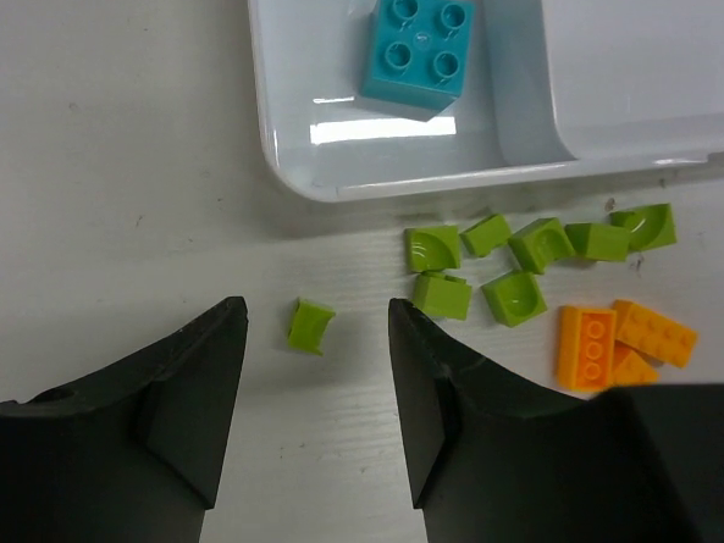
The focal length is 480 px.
Query: Tapping the orange elbow brick at (630, 369) on its left edge sends it which way, away from the centre or toward the centre of the image?
Result: Away from the centre.
Query: Dragging the orange lego at (645, 330) to the left in the image: toward the centre or away from the centre?
Result: Toward the centre.
Query: If this photo were mirrored horizontally, on which side of the gripper would the orange elbow brick at (630, 369) appear, left or right?
Result: Left.
Query: Which way should the orange lego at (645, 330) slide to get farther from the centre of the photo, right or left?
Result: Right.
